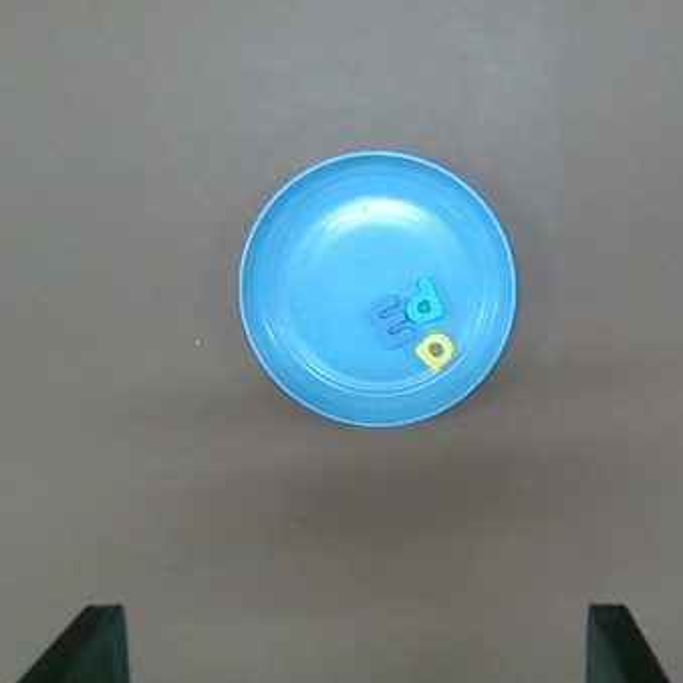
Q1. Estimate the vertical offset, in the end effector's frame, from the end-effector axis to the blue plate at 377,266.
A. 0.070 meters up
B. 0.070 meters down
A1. A

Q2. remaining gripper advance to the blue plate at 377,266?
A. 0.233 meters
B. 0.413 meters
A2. B

